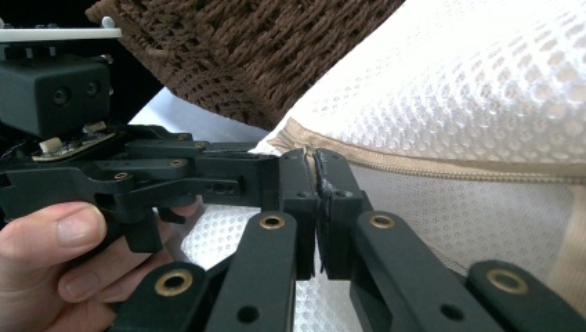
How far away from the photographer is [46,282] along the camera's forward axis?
0.470ft

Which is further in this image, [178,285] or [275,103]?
[275,103]

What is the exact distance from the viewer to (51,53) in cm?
13.6

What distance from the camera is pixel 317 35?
18.7 cm

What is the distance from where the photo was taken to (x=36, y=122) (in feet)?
0.412

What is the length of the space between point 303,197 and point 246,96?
13.1cm

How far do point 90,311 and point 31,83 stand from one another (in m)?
0.133

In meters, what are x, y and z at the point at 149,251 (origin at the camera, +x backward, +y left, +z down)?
(-0.148, 0.070, 0.042)

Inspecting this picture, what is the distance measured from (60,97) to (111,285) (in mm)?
106

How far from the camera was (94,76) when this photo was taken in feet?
0.473

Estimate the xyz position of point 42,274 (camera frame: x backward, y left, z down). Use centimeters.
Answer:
(-13.5, 11.4, 4.9)

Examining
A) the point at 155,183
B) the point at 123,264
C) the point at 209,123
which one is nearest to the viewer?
the point at 155,183

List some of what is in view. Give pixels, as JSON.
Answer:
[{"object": "tan zipper tape", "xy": [441, 168]}]

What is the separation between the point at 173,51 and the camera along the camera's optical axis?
21.0 cm

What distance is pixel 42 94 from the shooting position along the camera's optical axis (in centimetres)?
12.3

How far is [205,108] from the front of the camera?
0.975 feet

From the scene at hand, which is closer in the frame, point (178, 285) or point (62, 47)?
point (178, 285)

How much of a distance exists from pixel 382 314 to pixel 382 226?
1.8 cm
